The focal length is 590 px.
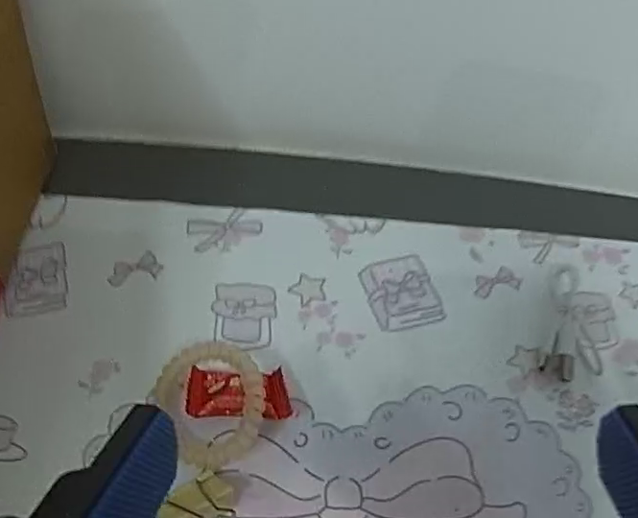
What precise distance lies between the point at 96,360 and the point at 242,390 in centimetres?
7.8

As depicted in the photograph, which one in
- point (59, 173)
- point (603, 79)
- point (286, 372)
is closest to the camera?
point (286, 372)

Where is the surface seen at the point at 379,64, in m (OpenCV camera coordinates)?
(0.031, -0.104, 0.303)

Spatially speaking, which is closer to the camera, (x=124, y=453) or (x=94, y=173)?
(x=124, y=453)

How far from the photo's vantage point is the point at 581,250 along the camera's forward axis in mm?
332

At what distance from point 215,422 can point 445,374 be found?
112 mm

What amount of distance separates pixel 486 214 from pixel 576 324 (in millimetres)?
86

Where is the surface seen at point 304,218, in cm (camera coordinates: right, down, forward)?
(-0.8, -2.3, 32.7)

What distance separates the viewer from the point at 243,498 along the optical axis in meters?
0.235

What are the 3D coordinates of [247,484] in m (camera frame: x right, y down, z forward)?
(-0.032, 0.096, 0.238)

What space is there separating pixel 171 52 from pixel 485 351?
0.230 m

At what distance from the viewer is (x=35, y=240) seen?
301 mm

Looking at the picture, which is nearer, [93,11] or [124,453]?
[124,453]

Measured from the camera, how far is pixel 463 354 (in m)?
0.285

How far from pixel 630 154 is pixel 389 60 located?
17.4 cm

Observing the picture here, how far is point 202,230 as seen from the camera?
1.035 ft

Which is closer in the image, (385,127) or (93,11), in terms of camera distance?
(93,11)

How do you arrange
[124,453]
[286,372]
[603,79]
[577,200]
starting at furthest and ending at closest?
[577,200]
[603,79]
[286,372]
[124,453]

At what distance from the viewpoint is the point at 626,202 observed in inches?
14.24

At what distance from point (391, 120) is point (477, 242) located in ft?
0.283

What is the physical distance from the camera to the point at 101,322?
27.7 centimetres

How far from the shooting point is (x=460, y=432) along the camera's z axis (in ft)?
0.852

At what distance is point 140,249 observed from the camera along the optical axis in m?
0.304
